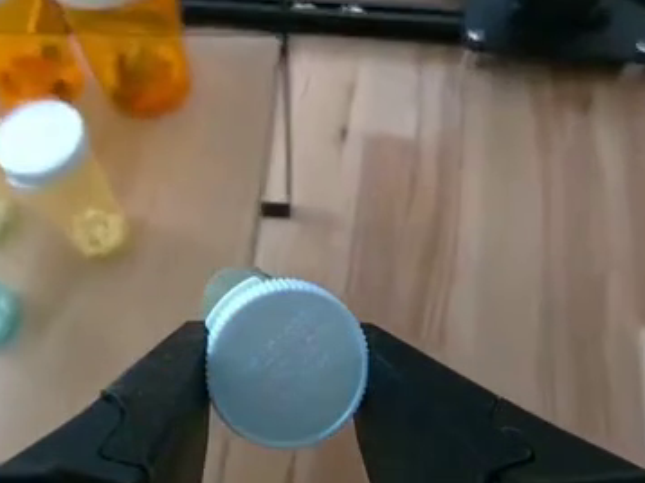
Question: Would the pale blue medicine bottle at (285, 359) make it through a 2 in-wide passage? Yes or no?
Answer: yes

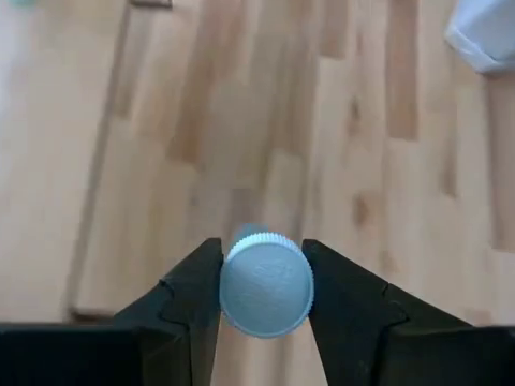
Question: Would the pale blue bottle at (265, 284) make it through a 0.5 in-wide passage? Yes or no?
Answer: no

